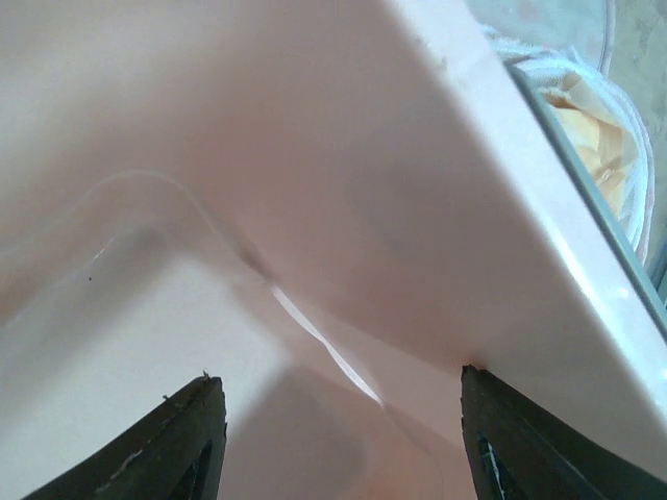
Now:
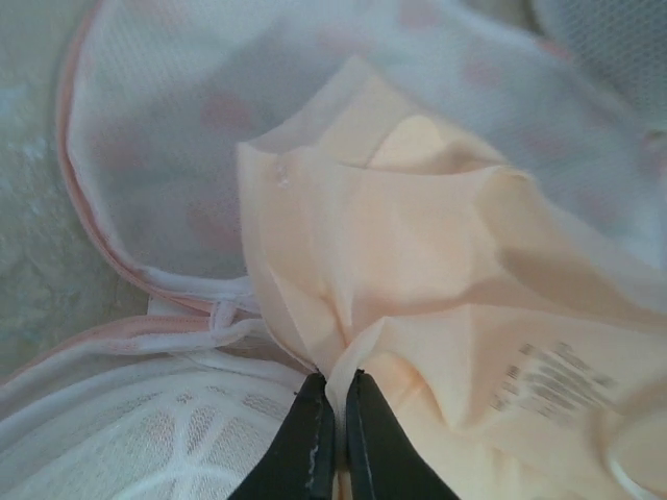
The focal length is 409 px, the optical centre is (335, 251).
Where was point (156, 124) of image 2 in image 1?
out of view
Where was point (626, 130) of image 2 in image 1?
out of view
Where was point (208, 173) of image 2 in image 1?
out of view
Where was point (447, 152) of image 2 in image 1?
out of view
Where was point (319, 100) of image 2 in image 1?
out of view
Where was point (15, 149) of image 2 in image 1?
out of view
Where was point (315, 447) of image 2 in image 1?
on the gripper
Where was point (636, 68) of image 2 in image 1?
out of view
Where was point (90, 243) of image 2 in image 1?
out of view
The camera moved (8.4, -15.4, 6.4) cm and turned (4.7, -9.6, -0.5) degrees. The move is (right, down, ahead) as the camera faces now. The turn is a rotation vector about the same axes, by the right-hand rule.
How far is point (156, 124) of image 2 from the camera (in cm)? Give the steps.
Match in image 1: out of view, so can't triangulate
Depth ≈ 16.3 cm
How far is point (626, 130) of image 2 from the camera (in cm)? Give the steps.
Match in image 1: out of view, so can't triangulate
Depth ≈ 24.7 cm
